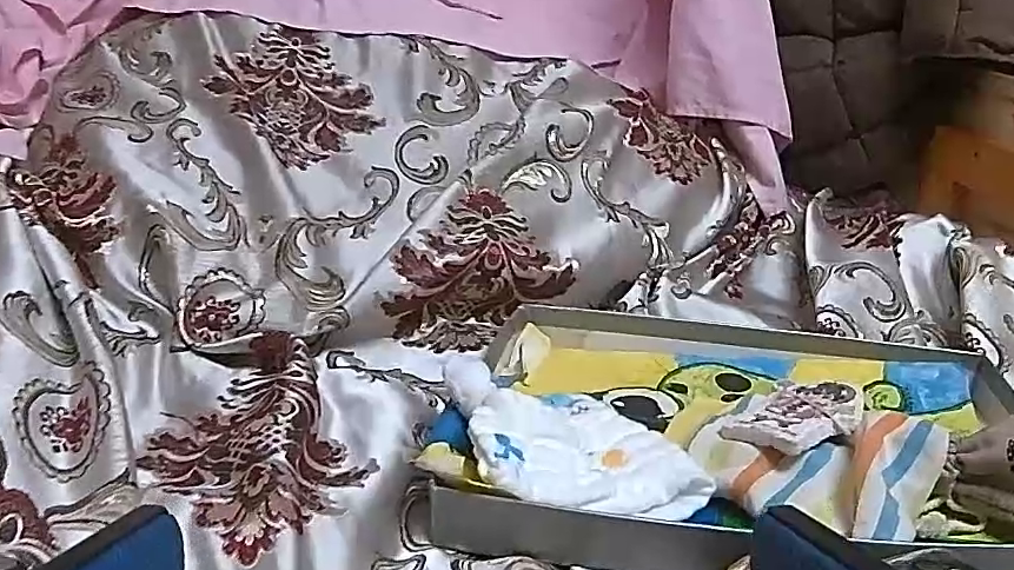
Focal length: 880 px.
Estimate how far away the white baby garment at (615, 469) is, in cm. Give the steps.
True size ≈ 13.5 cm
Edges: (465, 417), (708, 501)
Size in pixels = √((708 − 465)² + (501 − 417)²) = 257 px
Distance from the camera = focal length × true size ÷ size in pixels = 880 × 13.5 ÷ 257 = 46.2 cm
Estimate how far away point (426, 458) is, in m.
0.423
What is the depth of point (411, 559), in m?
0.406
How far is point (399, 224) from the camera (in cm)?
66.9
